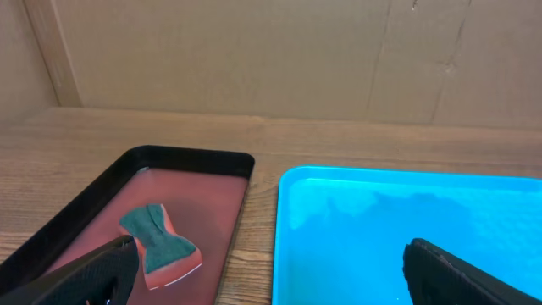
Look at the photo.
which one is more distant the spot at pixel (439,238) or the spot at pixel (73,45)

The spot at pixel (73,45)

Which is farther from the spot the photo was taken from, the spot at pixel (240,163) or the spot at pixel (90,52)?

The spot at pixel (90,52)

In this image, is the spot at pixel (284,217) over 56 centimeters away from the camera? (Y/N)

N

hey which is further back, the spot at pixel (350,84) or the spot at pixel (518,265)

The spot at pixel (350,84)

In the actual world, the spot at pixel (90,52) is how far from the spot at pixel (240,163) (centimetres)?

46 centimeters

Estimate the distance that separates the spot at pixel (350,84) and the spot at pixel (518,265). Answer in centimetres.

41 centimeters

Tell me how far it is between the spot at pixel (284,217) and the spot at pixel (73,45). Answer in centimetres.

59 centimeters

